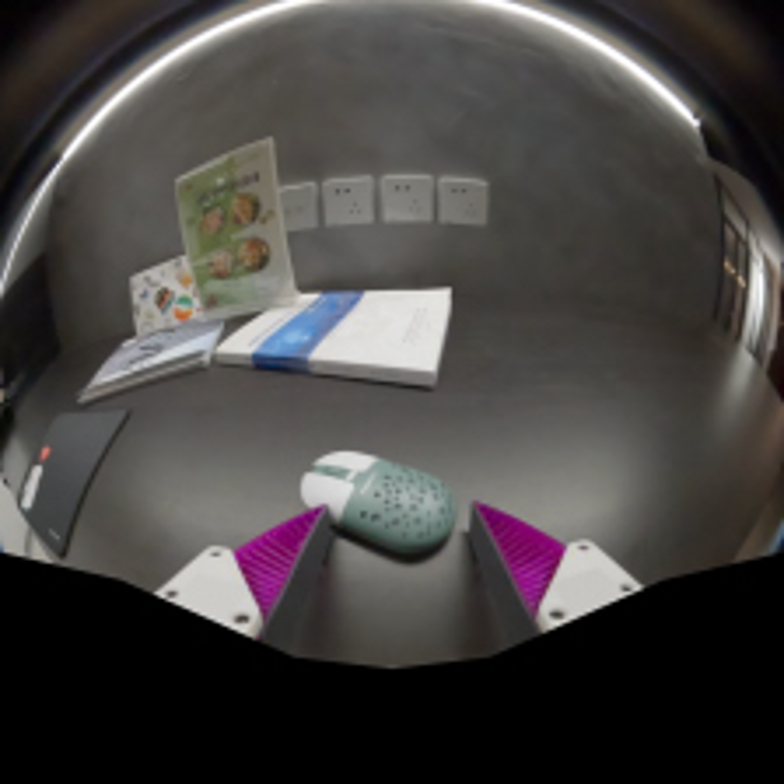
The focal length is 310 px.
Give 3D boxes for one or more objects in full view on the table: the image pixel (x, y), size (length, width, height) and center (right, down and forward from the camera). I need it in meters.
- green and white computer mouse: [400, 509]; [0.103, 0.053, 0.029]; [-0.011, 0.072, 0.192] m

